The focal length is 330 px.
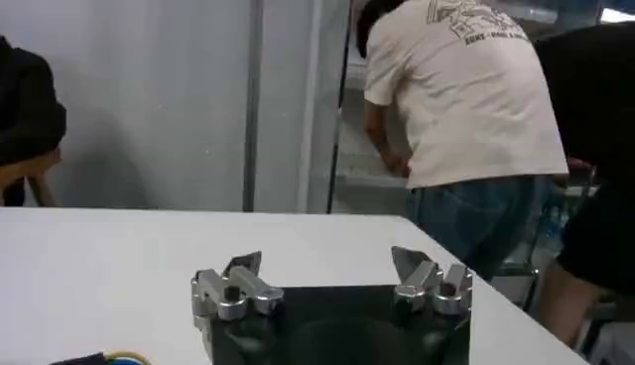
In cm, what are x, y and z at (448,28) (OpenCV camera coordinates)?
(29.4, -37.0, 75.3)

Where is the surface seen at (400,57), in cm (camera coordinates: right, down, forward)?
(20.2, -33.8, 84.0)

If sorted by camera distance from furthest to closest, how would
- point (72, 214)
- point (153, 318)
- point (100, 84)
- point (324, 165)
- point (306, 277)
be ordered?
point (100, 84)
point (324, 165)
point (72, 214)
point (306, 277)
point (153, 318)

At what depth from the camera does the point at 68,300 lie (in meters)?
0.331

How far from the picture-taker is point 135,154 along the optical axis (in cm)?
170.1

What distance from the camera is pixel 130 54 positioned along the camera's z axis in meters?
1.581

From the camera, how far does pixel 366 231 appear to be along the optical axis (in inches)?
23.14

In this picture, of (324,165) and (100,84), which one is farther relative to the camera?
(100,84)

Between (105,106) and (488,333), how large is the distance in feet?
6.132

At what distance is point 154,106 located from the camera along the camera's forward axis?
1661 mm

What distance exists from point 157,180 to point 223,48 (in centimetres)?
77.6

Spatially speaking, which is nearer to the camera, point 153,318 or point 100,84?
point 153,318

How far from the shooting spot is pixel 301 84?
5.794 feet

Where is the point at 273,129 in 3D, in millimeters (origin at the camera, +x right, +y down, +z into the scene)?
(-264, -325, 1800)

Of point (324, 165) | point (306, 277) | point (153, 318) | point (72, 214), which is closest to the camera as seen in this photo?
point (153, 318)

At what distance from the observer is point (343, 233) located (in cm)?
56.8

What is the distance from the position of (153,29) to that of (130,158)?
0.650 m

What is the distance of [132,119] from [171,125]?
7.30 inches

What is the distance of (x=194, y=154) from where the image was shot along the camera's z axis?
5.777 ft

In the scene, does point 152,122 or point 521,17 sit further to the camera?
point 152,122

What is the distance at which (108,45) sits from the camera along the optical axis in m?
1.552

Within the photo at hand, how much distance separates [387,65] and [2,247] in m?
0.847

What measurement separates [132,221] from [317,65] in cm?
120.7
